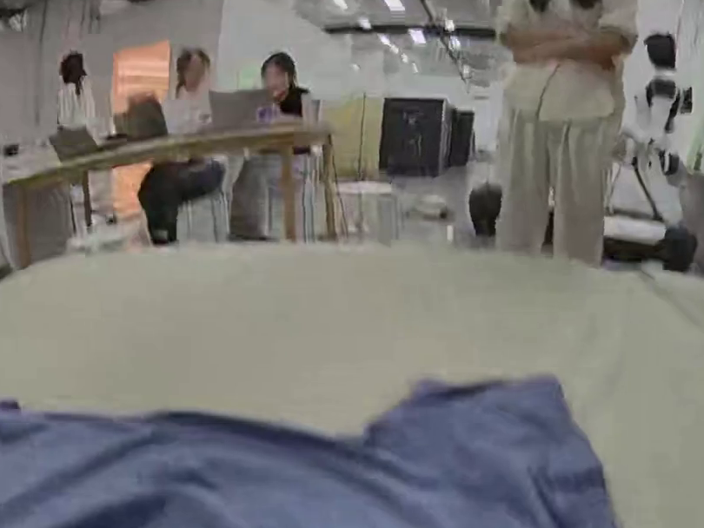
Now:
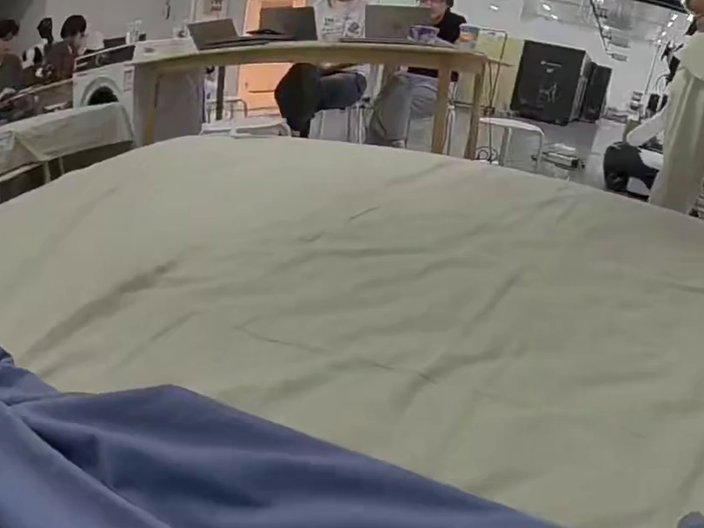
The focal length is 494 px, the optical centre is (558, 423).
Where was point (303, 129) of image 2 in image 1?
[169, 226]
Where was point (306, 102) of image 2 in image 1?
[168, 199]
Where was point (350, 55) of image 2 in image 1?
[199, 148]
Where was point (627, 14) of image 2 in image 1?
[483, 54]
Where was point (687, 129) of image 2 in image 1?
[521, 165]
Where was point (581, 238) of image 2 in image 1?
[388, 308]
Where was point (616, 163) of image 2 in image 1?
[480, 207]
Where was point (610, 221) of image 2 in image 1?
[430, 278]
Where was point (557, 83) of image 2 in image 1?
[421, 135]
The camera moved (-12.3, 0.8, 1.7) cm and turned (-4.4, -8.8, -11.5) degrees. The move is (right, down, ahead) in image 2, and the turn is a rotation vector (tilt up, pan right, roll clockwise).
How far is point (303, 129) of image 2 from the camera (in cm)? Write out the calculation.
In image 1: (169, 226)
Lens distortion: too large to triangulate
Estimated depth: about 206.4 cm
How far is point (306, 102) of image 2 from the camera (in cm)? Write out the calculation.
In image 1: (168, 199)
Lens distortion: too large to triangulate
Estimated depth: about 197.2 cm
